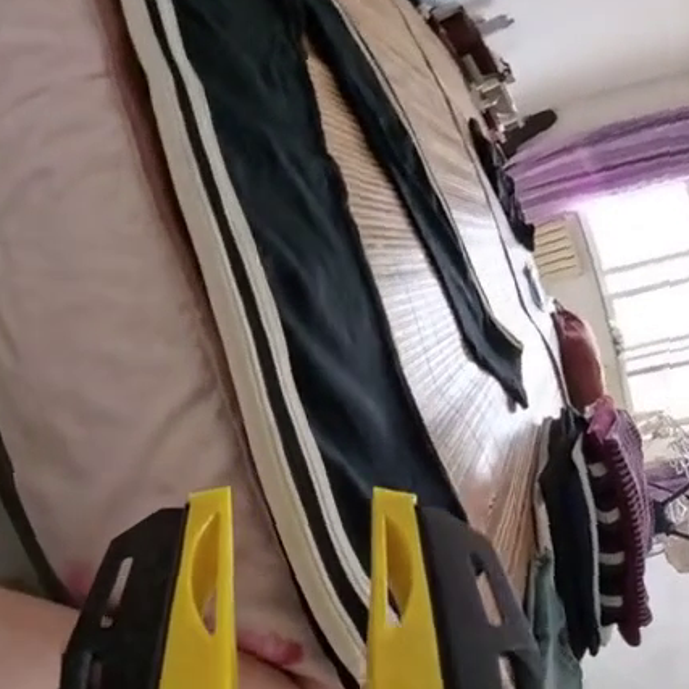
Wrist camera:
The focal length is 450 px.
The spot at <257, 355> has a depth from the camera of ten inches.
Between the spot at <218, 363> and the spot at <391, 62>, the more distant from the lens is the spot at <391, 62>.
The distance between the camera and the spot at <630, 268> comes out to one hundred seventy-two inches.
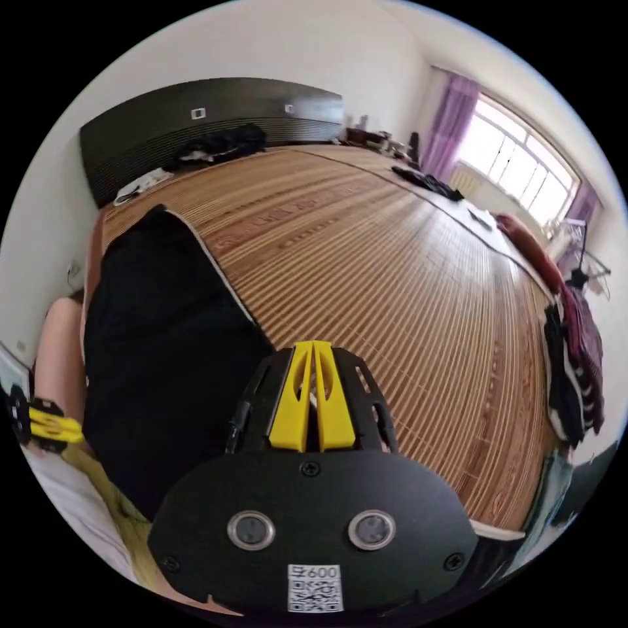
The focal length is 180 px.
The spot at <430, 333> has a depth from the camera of ten inches.
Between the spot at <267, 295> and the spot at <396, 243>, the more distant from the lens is the spot at <396, 243>.
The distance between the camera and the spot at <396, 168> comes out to thirty-two inches.
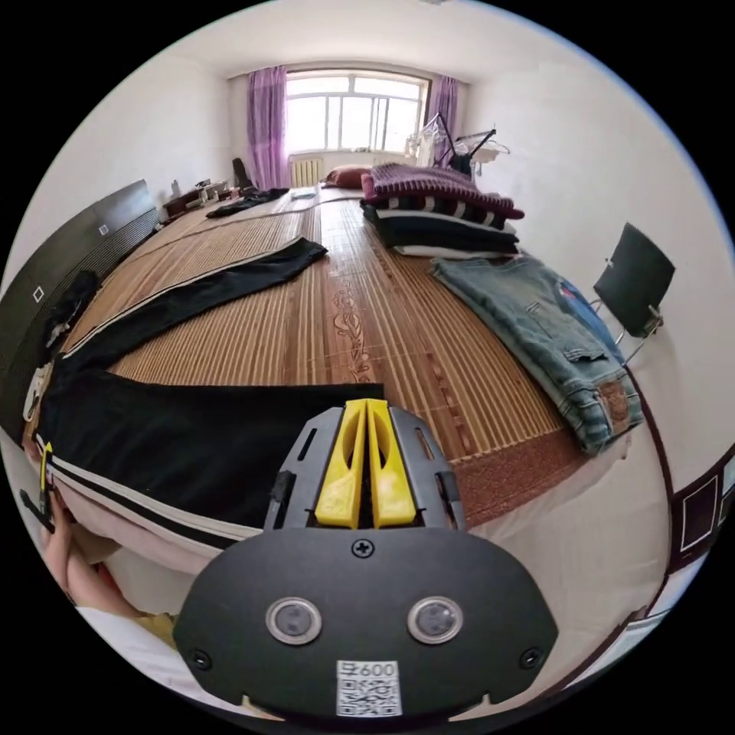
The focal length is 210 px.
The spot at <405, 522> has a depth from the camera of two inches.
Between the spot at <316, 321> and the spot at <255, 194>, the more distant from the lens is the spot at <255, 194>.
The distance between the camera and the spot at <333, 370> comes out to eleven inches.
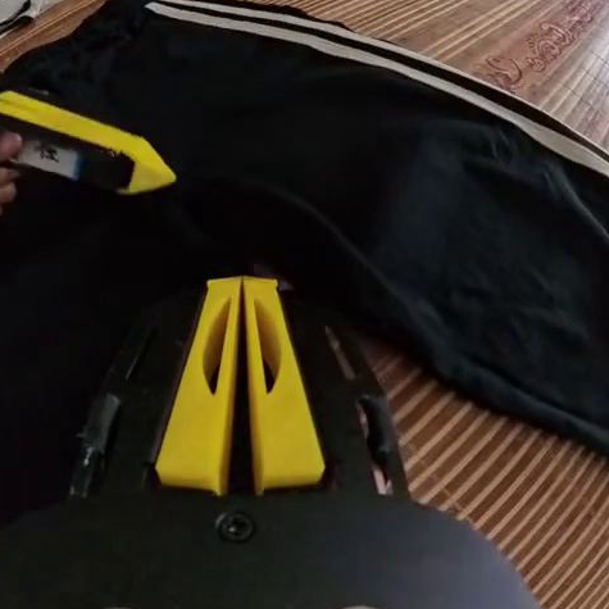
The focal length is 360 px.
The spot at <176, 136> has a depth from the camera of ten inches.
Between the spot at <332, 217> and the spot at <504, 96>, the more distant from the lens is the spot at <504, 96>.
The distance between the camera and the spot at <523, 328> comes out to eight inches.
